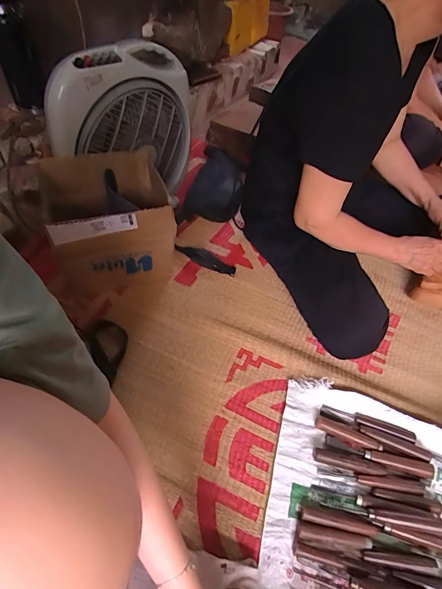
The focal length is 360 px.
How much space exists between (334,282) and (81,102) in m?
0.610

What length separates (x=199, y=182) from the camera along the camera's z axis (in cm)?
103.1

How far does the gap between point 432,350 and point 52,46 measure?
45.97 inches

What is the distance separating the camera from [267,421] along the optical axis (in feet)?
2.134

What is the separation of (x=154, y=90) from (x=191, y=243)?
35.5 cm

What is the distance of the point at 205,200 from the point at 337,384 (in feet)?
1.971

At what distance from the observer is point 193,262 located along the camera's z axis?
2.882ft

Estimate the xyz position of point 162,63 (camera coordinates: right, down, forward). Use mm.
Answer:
(-121, -482, 749)

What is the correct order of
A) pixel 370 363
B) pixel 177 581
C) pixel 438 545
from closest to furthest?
pixel 177 581 < pixel 438 545 < pixel 370 363

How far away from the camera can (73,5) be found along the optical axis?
909 millimetres

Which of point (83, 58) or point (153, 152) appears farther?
point (153, 152)

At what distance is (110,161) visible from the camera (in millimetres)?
749

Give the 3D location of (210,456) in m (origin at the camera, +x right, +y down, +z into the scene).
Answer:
(-0.018, 0.272, 0.602)

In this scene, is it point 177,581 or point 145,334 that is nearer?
point 177,581

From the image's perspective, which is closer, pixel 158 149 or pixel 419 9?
pixel 419 9

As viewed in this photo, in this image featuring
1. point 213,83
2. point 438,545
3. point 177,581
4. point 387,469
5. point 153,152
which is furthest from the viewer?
point 213,83

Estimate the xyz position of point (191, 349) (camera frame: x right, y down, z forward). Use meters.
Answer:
(-0.061, 0.112, 0.733)

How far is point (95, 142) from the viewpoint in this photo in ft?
2.427

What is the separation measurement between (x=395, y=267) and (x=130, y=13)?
1.211 meters

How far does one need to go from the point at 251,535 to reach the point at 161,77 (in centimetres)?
86.4

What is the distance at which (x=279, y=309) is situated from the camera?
2.675 feet

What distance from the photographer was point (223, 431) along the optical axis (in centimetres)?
63.1

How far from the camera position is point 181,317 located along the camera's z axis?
0.783 m
